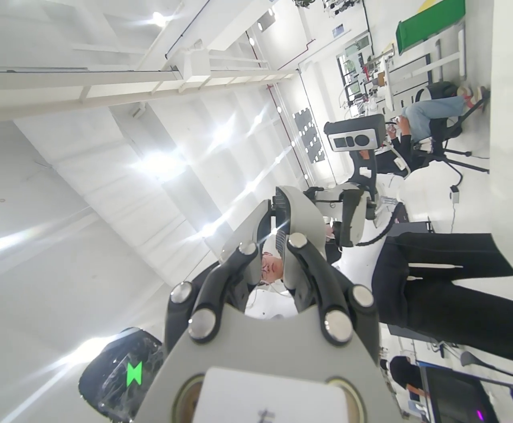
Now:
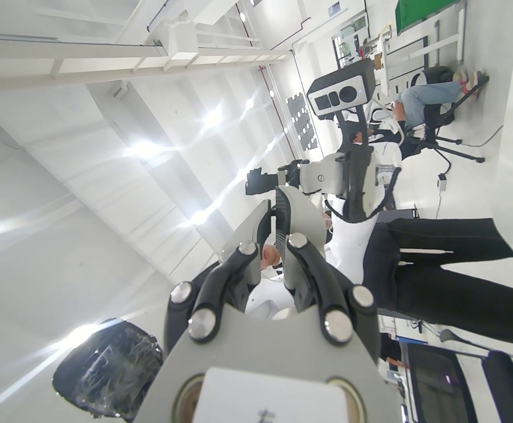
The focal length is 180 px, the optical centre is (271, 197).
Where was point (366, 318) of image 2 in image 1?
on the gripper
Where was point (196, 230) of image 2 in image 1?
[204, 243]
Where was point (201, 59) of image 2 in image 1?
[213, 81]
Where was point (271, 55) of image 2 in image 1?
[278, 75]
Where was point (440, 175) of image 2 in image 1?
[452, 187]
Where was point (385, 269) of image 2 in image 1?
[394, 284]
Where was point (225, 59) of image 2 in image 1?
[235, 79]
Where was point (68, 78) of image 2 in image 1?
[93, 101]
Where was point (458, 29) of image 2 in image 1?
[459, 47]
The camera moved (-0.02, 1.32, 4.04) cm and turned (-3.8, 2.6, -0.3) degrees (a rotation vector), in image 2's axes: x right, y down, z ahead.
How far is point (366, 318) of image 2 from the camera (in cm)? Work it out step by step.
Same point in image 1: it moves with the camera, so can't triangulate
Depth by eye ~ 6.3 cm
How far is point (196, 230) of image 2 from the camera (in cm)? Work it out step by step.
Same point in image 1: (204, 243)
Lens distortion: small
Without the rotation = (204, 243) rotated by (3.8, -2.6, 0.3) degrees = (195, 231)
Shift in x = 195 - 196 = -1 px, too small to triangulate
Depth by eye ~ 587.5 cm
